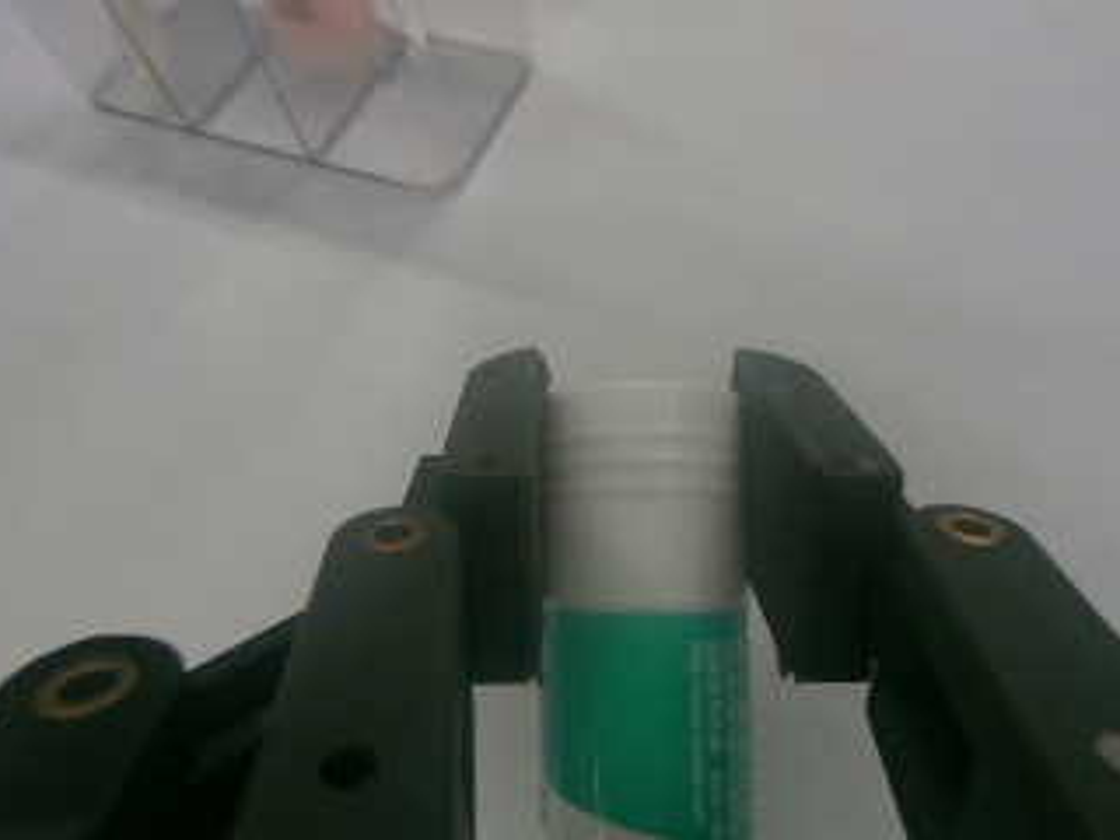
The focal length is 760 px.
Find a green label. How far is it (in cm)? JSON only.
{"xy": [642, 670], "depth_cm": 8.6}
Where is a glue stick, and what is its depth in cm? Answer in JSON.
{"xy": [642, 533], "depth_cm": 8.8}
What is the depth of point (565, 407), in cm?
9.3
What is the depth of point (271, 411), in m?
0.17
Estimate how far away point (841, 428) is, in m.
0.08
